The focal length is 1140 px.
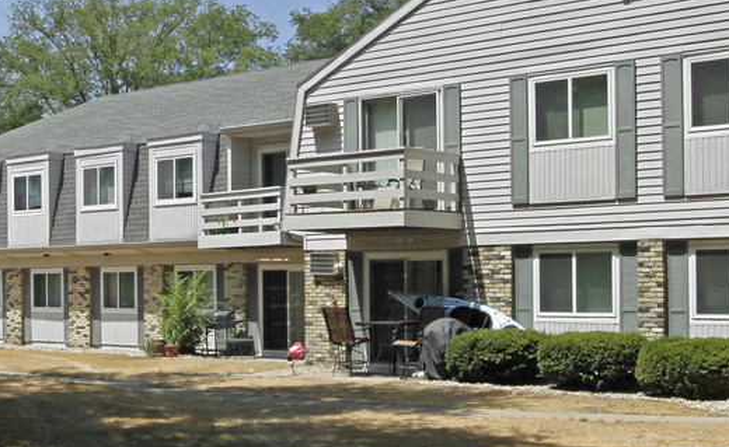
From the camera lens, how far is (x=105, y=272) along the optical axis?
3128 centimetres

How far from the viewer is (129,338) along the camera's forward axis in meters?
30.5

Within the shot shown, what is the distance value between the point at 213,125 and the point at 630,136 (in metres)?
12.9

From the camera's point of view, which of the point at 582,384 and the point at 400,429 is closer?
the point at 400,429

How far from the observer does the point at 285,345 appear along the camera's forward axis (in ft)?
87.6

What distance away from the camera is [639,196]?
18.3 metres

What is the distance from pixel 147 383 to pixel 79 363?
610 cm

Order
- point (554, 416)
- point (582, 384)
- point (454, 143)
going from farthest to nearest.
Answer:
point (454, 143) > point (582, 384) > point (554, 416)

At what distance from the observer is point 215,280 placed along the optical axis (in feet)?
92.5

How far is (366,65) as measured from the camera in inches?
883

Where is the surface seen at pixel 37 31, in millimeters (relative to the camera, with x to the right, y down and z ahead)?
(-15631, -9271, 56535)

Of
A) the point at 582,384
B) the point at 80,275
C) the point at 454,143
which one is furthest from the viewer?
the point at 80,275

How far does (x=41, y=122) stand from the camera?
39.1 m

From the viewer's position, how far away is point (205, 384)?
18.6m

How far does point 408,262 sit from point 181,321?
725 cm

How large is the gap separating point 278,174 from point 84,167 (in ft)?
21.5

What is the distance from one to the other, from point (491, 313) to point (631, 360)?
135 inches

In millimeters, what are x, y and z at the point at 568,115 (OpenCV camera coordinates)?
(3525, -1867, 19366)

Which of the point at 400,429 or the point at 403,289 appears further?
the point at 403,289

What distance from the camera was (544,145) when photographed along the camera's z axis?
19495mm

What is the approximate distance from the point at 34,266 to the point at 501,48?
18.2 m

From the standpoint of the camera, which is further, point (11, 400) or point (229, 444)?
point (11, 400)

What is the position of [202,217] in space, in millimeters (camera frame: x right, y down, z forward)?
(-3637, -136, 26382)
